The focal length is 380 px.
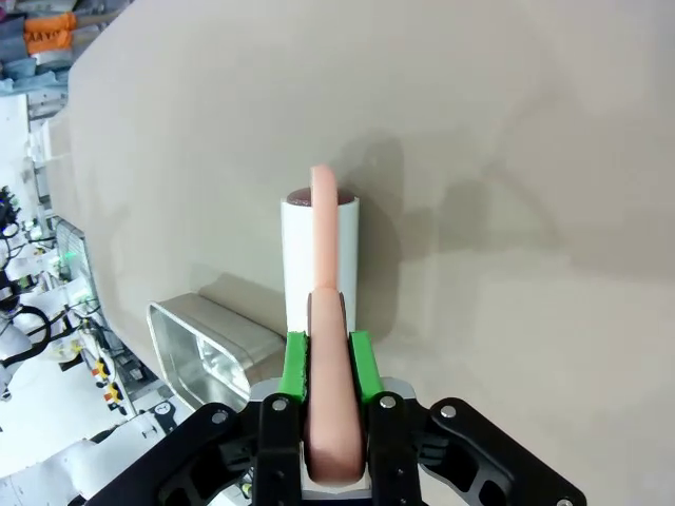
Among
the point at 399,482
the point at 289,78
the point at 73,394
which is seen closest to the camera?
the point at 399,482

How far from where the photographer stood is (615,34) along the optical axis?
0.114 m

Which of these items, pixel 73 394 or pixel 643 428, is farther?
pixel 73 394

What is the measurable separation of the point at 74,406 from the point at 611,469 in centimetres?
383.5

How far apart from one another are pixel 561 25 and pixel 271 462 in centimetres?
20.2

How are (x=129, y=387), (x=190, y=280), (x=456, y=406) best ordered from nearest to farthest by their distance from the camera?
1. (x=456, y=406)
2. (x=190, y=280)
3. (x=129, y=387)

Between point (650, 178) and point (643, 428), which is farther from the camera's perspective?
point (643, 428)

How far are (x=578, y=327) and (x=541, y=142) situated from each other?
0.093 m

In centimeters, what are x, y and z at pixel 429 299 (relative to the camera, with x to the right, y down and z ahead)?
(5.3, 2.3, 21.9)

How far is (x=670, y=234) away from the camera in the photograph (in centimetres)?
12.4

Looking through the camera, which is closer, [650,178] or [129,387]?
[650,178]

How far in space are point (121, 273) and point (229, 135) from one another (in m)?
0.427

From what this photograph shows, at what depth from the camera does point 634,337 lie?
14.6 cm

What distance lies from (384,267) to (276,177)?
0.104 metres

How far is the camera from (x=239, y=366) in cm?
27.7

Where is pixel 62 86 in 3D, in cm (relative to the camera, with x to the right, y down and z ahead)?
(-219.5, -137.9, 225.0)

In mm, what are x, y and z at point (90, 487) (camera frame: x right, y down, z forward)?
(-499, 457, 553)

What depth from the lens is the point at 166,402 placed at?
0.771 meters

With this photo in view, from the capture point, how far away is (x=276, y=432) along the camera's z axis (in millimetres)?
101

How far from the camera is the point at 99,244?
2.106 feet

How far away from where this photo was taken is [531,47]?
142 mm

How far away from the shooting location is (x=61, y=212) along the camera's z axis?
5.809 ft

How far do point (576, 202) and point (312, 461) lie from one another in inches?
6.05
